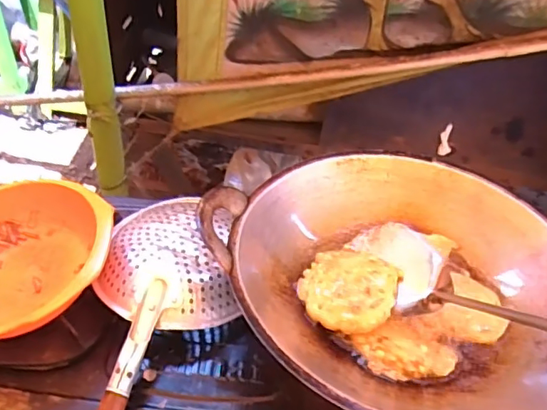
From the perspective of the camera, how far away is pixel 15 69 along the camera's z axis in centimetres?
149.3

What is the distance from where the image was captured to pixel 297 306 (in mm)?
520

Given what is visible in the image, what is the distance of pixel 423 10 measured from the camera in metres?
0.865

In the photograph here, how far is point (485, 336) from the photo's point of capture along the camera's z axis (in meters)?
0.511

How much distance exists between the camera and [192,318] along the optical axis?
20.69 inches

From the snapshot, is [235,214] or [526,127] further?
[526,127]

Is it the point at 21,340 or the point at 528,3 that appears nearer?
the point at 21,340

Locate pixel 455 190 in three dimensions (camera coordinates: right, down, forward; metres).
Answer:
(0.202, -0.017, 0.610)

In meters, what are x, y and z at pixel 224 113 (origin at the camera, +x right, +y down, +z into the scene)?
(-0.094, -0.174, 1.009)

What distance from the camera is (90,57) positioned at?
85.0cm

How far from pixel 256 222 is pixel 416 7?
51.9 centimetres

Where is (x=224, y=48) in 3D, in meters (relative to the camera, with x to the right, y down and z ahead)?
(-0.084, -0.267, 0.901)

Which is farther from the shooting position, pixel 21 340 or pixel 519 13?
pixel 519 13

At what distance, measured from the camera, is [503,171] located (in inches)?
48.52

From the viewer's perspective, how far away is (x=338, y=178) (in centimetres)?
61.2

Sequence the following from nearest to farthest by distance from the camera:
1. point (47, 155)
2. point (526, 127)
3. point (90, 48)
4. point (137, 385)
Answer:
1. point (137, 385)
2. point (90, 48)
3. point (526, 127)
4. point (47, 155)

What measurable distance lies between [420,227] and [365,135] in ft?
1.959

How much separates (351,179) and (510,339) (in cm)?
22.7

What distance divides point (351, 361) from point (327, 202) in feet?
0.607

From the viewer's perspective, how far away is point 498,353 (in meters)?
0.500

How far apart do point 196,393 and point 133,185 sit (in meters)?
0.618

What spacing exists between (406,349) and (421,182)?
0.208 metres

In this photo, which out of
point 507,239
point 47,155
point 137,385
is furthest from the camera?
point 47,155
